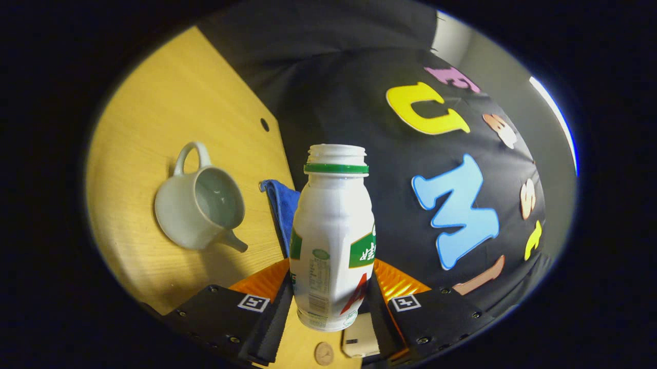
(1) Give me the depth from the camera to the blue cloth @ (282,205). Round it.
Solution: Approximately 32 centimeters
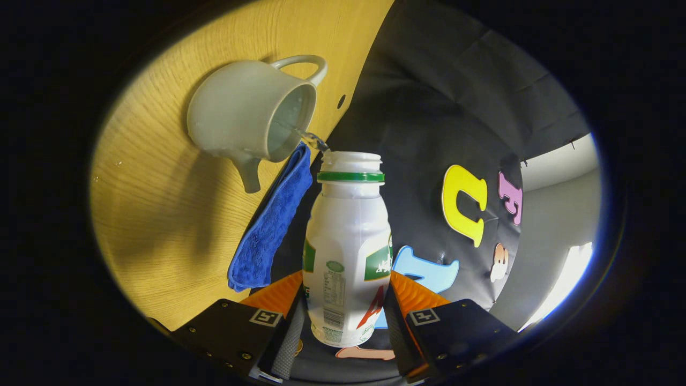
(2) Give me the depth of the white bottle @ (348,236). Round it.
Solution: Approximately 8 centimeters
